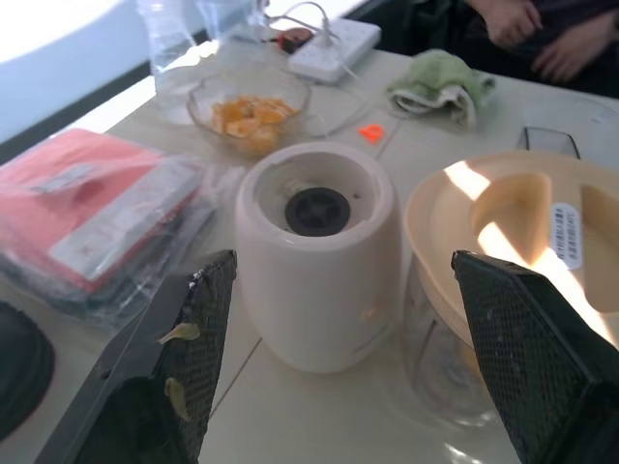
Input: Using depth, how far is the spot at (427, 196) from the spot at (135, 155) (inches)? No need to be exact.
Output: ~14 in.
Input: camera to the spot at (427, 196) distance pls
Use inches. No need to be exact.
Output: ~8 in.
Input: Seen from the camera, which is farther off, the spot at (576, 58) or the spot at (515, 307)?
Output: The spot at (576, 58).
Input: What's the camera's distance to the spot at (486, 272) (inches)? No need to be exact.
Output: ~3 in.
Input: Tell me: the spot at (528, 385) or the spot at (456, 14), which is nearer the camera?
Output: The spot at (528, 385).
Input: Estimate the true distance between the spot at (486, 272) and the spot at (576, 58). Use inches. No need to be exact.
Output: ~40 in.
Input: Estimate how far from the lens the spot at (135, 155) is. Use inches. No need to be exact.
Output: ~17 in.
